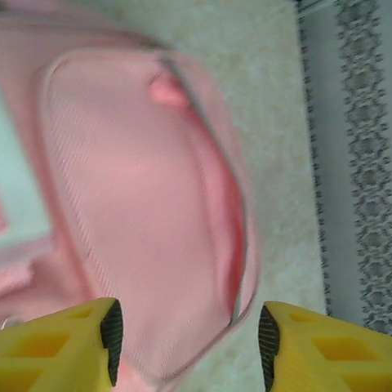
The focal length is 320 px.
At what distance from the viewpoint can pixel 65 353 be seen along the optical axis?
62 millimetres

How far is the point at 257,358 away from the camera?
1.614 ft

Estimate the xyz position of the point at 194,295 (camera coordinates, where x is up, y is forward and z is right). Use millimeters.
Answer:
(-73, 237, -1)

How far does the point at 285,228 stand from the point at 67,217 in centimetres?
43.0

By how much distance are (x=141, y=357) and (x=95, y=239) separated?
0.278 feet

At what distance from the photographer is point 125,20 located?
351 mm

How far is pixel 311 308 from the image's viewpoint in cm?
59.8

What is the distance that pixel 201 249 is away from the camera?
0.24 meters

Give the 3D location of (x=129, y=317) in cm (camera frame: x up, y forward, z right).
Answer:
(-7.7, 20.2, -4.2)

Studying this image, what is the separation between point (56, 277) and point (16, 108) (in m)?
0.10

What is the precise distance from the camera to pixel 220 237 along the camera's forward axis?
0.821ft

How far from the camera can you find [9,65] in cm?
17.4

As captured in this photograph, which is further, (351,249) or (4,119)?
(351,249)

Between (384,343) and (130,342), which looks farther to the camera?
(130,342)

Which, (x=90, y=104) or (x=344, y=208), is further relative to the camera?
(x=344, y=208)

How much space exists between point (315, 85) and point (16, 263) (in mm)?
644

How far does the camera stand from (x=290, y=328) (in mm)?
73
